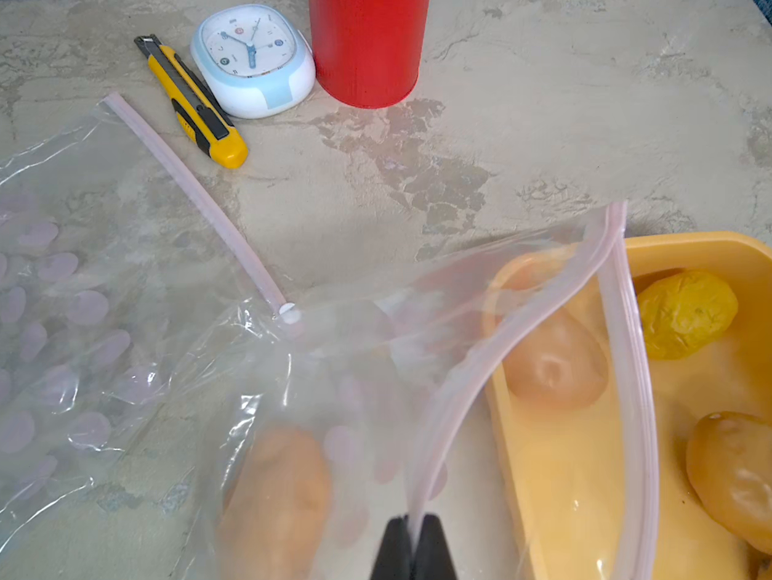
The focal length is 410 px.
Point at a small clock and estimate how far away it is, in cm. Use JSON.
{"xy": [250, 51], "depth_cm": 37.0}
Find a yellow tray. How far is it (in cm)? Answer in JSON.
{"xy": [771, 370], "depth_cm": 32.5}
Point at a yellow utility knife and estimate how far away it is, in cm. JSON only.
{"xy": [205, 123], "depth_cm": 35.5}
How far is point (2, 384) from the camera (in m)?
0.279
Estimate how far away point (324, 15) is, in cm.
34.3
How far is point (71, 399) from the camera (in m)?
0.281
